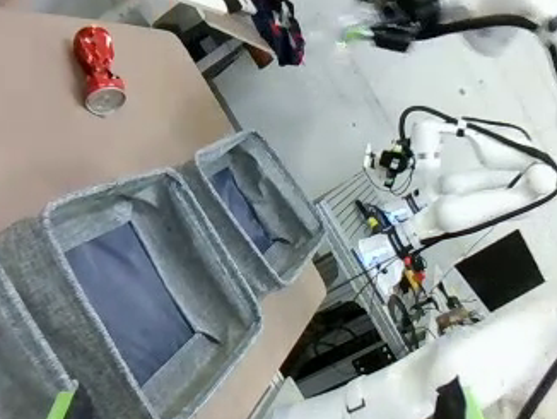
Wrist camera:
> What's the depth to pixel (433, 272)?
Pixel (433, 272) sits about 255.6 cm away.
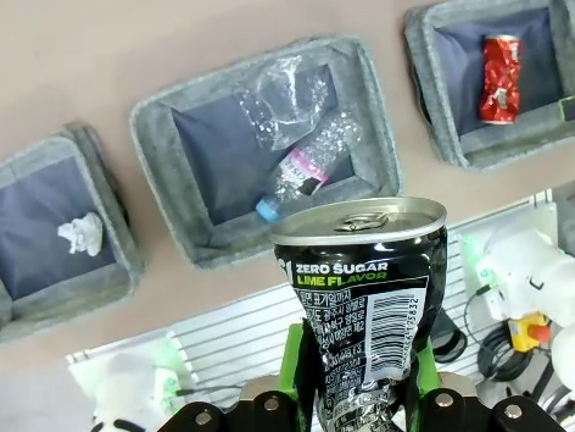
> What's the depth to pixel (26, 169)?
Pixel (26, 169) sits about 53.2 cm away.
